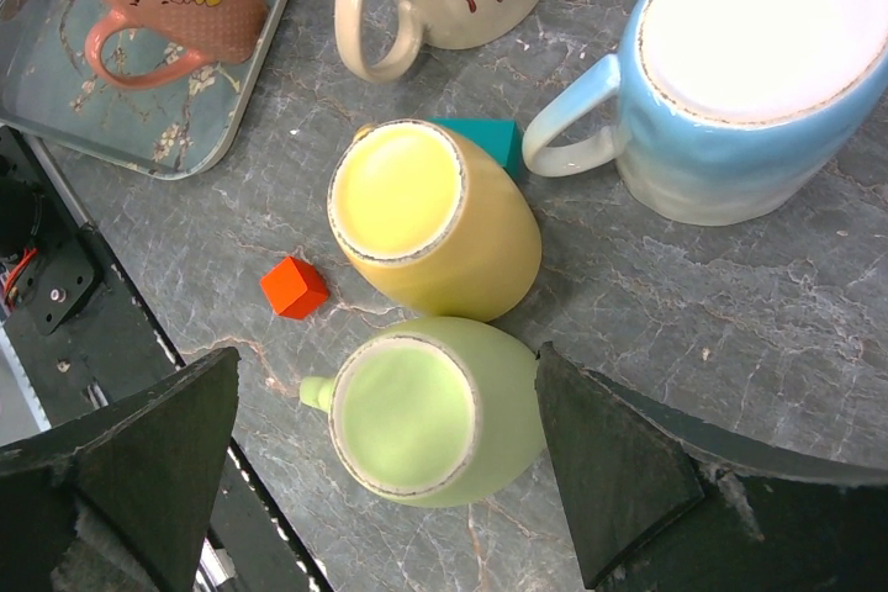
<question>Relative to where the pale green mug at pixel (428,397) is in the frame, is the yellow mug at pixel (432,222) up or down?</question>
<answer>up</answer>
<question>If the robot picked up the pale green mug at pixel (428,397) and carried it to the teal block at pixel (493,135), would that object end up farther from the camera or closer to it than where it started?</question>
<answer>farther</answer>
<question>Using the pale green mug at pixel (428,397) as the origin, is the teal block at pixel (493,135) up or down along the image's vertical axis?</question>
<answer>up</answer>
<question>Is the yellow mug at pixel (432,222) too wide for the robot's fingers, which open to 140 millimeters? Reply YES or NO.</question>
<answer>NO</answer>
